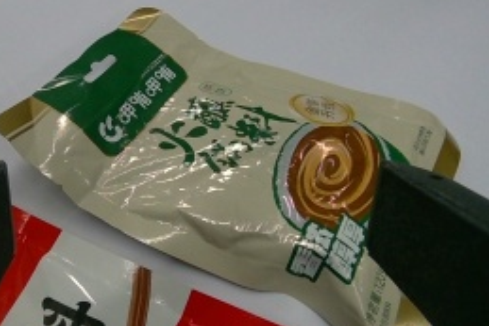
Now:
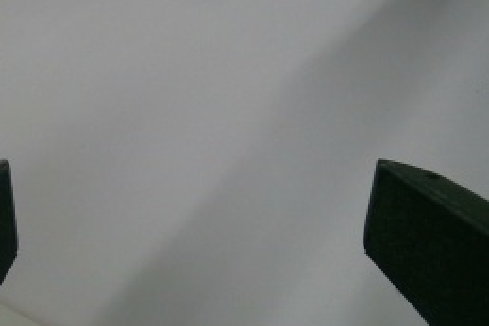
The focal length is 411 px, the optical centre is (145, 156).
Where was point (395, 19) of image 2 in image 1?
[421, 17]
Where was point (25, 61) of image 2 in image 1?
[81, 37]
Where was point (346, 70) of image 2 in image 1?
[376, 58]
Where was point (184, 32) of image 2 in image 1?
[227, 19]
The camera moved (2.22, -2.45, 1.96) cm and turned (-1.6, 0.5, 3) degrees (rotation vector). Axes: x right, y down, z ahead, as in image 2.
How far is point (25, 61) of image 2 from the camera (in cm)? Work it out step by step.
Same point in image 1: (81, 37)
Lens distortion: small
Corrected for the turn = (81, 37) rotated by (1.6, -0.5, -3) degrees = (70, 28)
Shift in x = 70 - 25 = 45 px
Pixels from centre = 70 - 145 = -75 px
Depth = (focal length * move right - pixels from centre * move ahead) / shift = (411 * 2.22 - (-75) * 1.96) / 45 = (912.42 - (-147)) / 45 = 1059.42 / 45 = 23.5 cm
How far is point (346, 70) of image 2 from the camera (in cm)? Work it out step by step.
Same point in image 1: (376, 58)
Lens distortion: small
Corrected for the turn = (376, 58) rotated by (1.6, -0.5, -3) degrees = (367, 34)
Shift in y = 34 - 70 = -36 px
Pixels from centre = 34 - 156 = -122 px
Depth = (focal length * move down - pixels from centre * move ahead) / shift = (411 * (-2.45) - (-122) * 1.96) / (-36) = (-1006.95 - (-239.12)) / (-36) = -767.83 / (-36) = 21.3 cm
